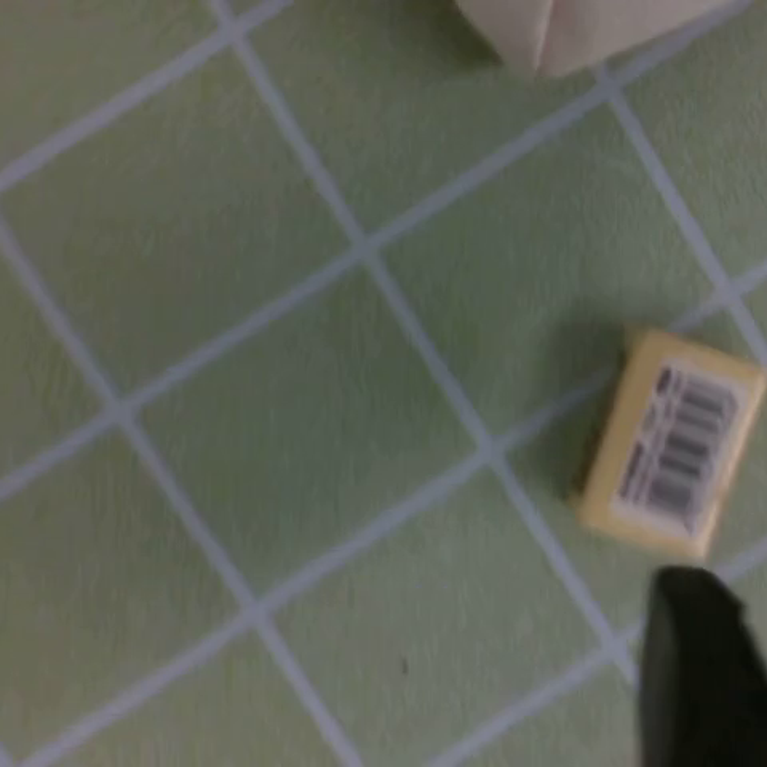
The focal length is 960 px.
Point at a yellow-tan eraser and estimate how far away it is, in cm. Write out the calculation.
Pixel: (689, 398)
Edge pixels: (638, 543), (704, 346)
Apparent size = √((704 - 638)² + (543 - 346)²) = 208 px
Physical size ≈ 3.5 cm
Depth = focal length · physical size / apparent size = 960 · 3.5 / 208 = 16.2 cm
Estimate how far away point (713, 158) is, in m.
0.180
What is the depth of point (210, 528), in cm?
17.7
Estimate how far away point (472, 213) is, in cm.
17.8
